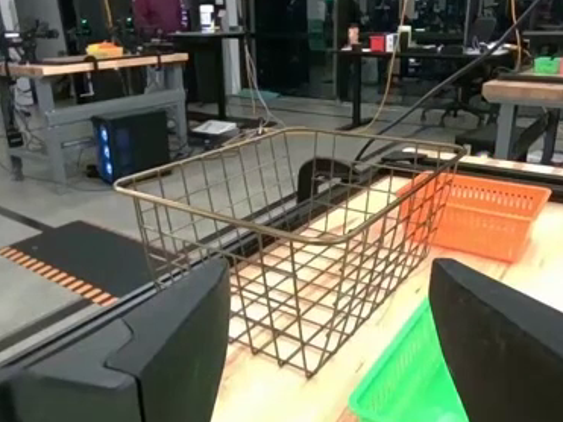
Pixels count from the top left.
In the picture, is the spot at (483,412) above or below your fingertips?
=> below
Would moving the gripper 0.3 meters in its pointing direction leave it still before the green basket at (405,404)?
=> no
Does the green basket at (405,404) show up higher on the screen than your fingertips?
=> no
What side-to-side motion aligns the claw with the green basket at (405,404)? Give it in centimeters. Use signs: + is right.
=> 6.4
